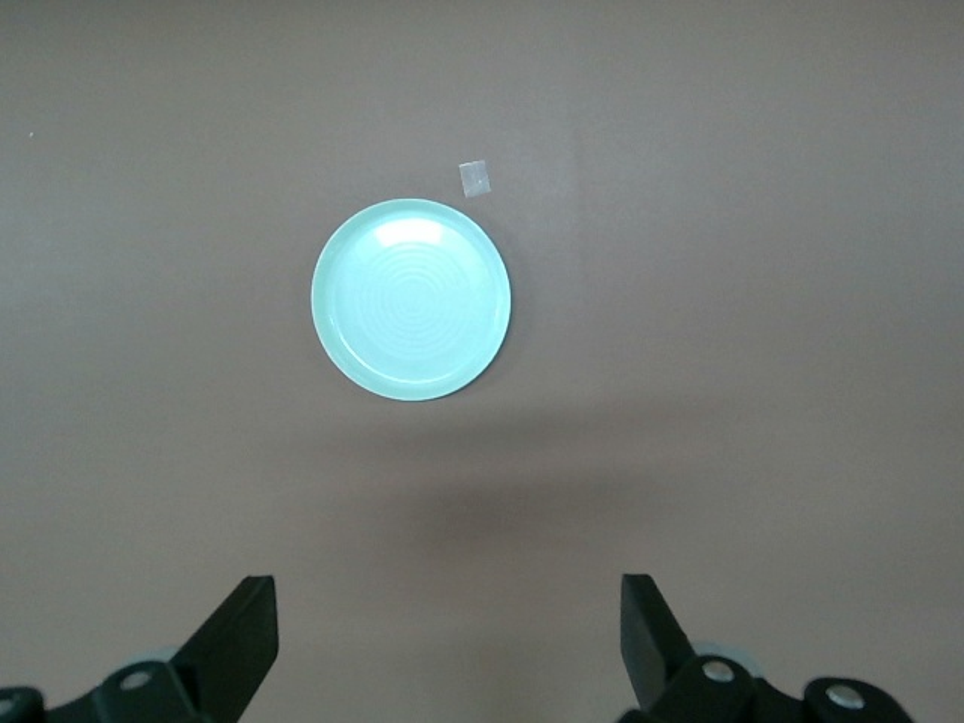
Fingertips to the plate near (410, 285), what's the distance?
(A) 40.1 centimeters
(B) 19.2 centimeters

(A)

